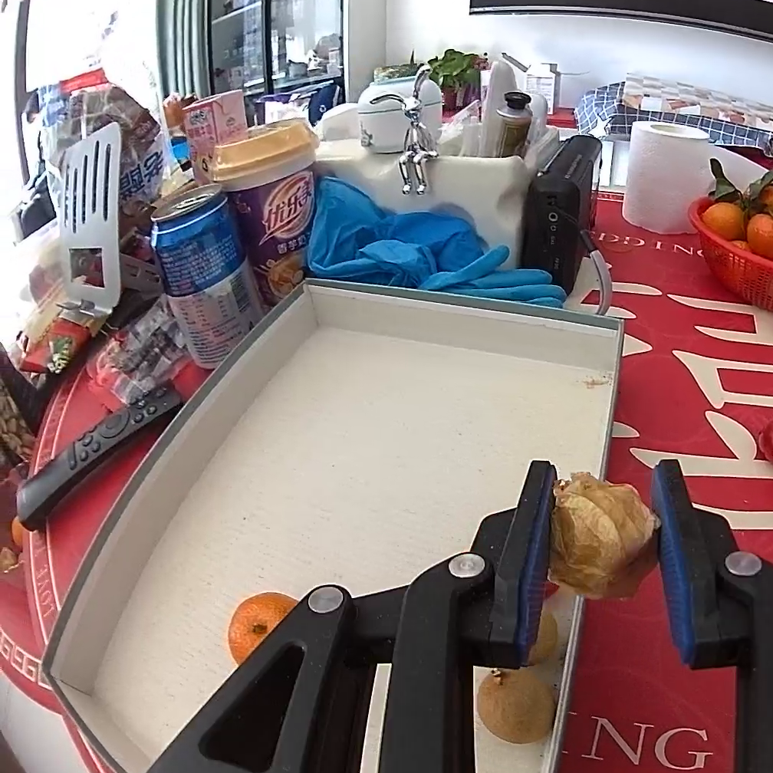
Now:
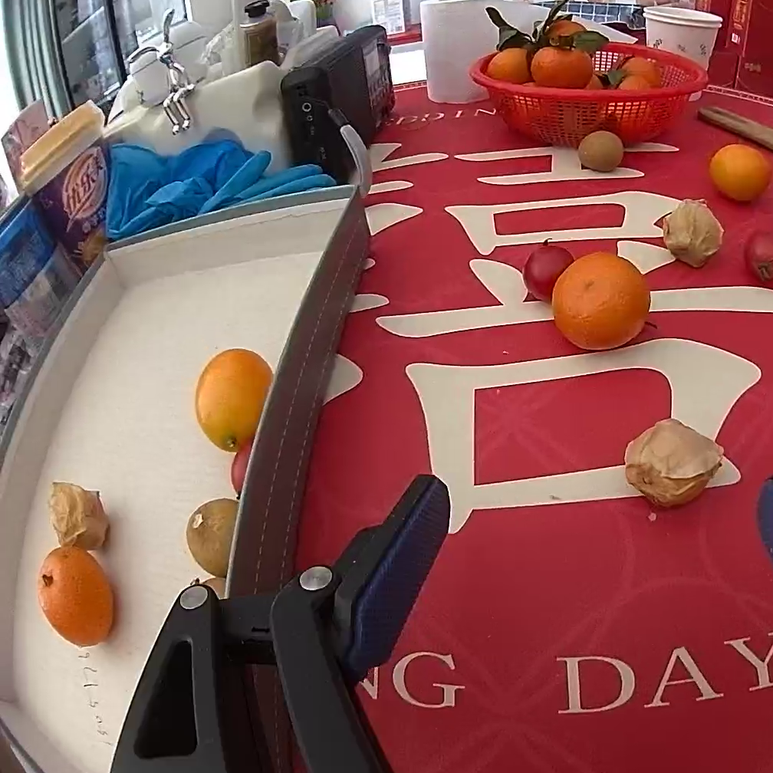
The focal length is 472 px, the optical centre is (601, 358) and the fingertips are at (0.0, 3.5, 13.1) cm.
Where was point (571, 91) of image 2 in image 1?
out of view
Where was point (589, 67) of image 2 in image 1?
out of view
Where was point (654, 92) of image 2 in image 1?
out of view
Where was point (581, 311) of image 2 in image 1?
out of view
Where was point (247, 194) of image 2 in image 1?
[482, 284]
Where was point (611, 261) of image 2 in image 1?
out of view
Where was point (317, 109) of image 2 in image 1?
[564, 222]
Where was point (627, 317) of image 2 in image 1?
out of view
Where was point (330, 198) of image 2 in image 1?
[586, 322]
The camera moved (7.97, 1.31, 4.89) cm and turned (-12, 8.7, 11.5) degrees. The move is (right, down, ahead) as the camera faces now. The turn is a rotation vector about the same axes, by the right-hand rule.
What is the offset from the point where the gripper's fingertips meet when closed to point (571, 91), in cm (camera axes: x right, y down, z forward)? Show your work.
Same point in image 1: out of view, so can't triangulate
Depth ≈ 24.1 cm
Right of the camera ≈ -1.7 cm
Down from the camera ≈ -15.4 cm
From the fingertips = (right, down, depth) − fingertips = (-1.7, -15.4, 24.1) − (0.0, 3.5, 13.1) = (-1.7, -18.9, 11.0) cm
Between the fingers? no
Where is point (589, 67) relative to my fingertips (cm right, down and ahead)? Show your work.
Same point in image 1: out of view, so can't triangulate
Depth ≈ 26.8 cm
Right of the camera ≈ -0.8 cm
Down from the camera ≈ -19.1 cm
From the fingertips = (right, down, depth) − fingertips = (-0.8, -19.1, 26.8) − (0.0, 3.5, 13.1) = (-0.8, -22.6, 13.7) cm
Between the fingers? no
